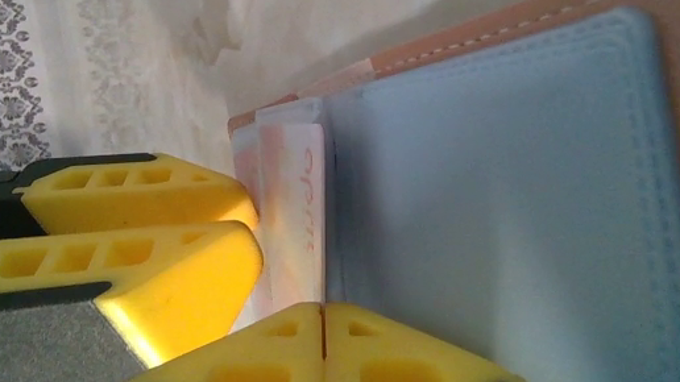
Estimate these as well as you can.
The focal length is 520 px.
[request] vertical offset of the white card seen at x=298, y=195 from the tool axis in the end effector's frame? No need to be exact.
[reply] up by 0.01 m
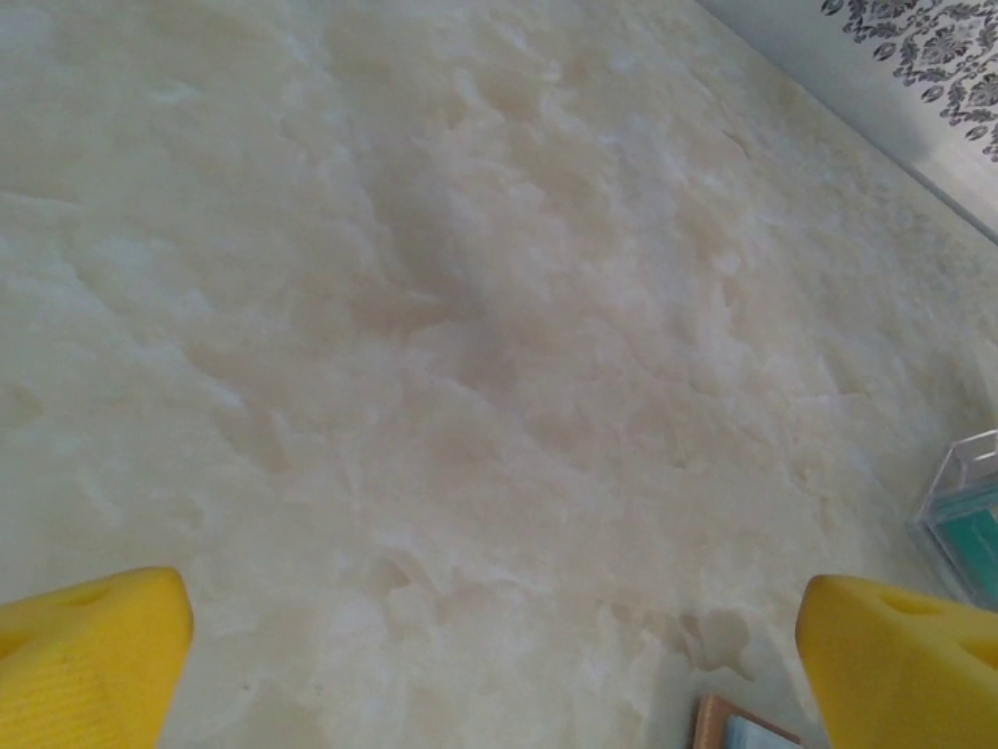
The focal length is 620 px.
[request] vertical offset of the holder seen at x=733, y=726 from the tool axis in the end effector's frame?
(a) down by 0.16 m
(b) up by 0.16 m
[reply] a
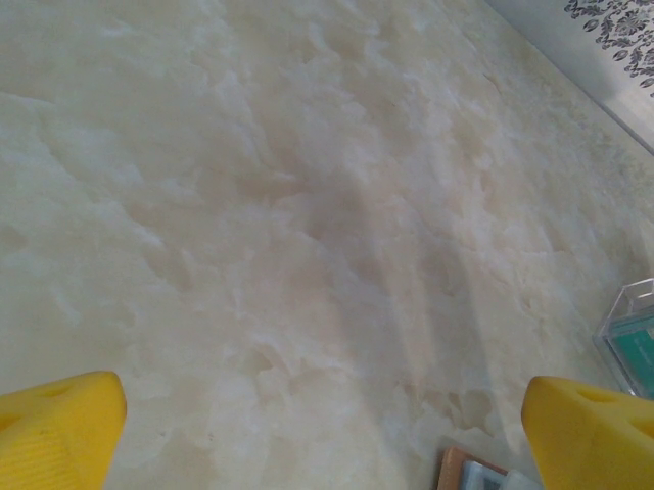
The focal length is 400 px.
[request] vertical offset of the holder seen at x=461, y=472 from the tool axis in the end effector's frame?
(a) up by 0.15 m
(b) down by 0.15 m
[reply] b
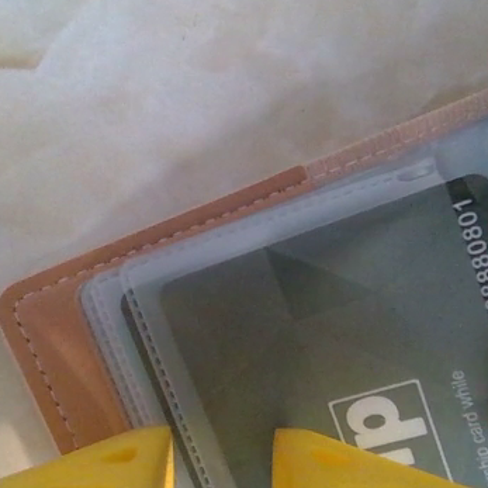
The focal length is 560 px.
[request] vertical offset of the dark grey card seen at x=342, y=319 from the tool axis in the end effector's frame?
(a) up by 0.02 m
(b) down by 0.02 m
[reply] a
